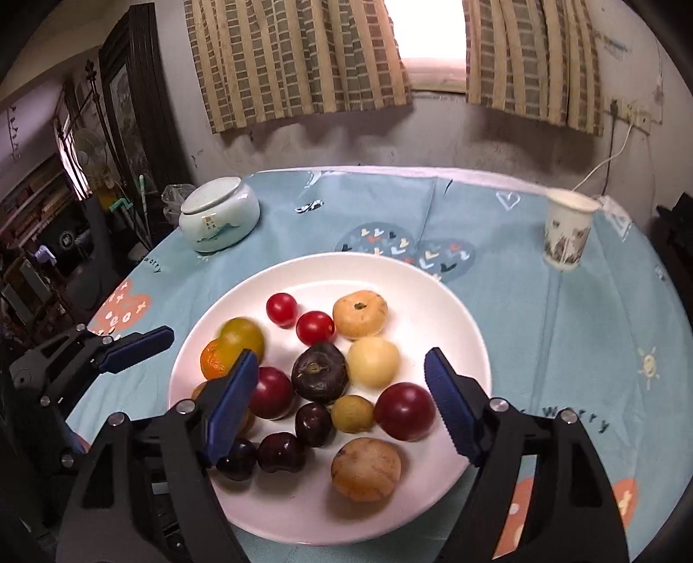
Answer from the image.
So how far is the plate at pixel 455,312 from the tangerine at pixel 215,360?
A) 15.5 inches
B) 7.5 inches
C) 31.9 inches
D) 65.6 inches
B

Depth estimate for the spot at pixel 244,213, please.
A) 27.7 inches
B) 14.5 inches
B

camera distance: the spot at pixel 278,464 less than the spot at pixel 133,402?
A) No
B) Yes
B

I wonder if the spot at pixel 548,278 is further away from the camera than the tangerine at pixel 215,360.
A) Yes
B) No
A

Judge whether the plate at pixel 455,312 lies more than 16 inches away from the camera.
A) Yes
B) No
B

Let me know whether the spot at pixel 260,298 is farther from the camera than 6.1 inches.
A) Yes
B) No
A

At what distance from the camera does the spot at pixel 218,174 appear?
A) 85.8 inches
B) 49.2 inches
C) 149.5 inches
B

